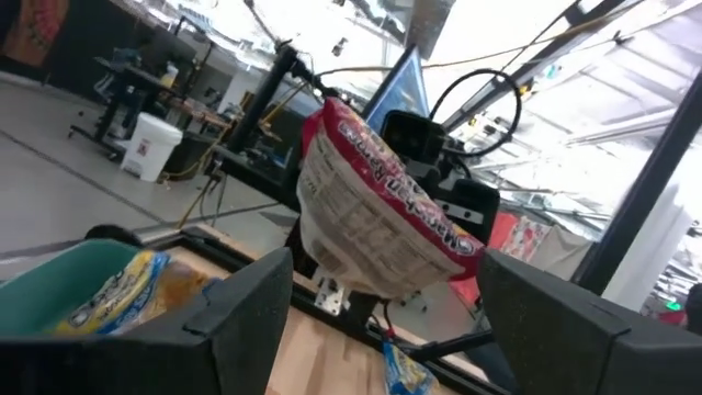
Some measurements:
**Question:** What distance is the dark red packet at (377, 217) from the camera at?
**Answer:** 202 mm.

**Question:** Depth reading at the spot at (516, 26)?
**Answer:** 3101 mm.

**Question:** Is the spot at (214, 93) or the spot at (441, 375) the nearer one?
**Answer:** The spot at (441, 375).

**Question:** Out of the spot at (619, 216) and the spot at (410, 94), which one is the farther away?
**Answer:** The spot at (410, 94).

**Question:** what depth is the spot at (224, 300) at
**Answer:** 71 mm.

**Question:** How far is the spot at (546, 167) from where the picture was taken?
**Answer:** 4721 mm.

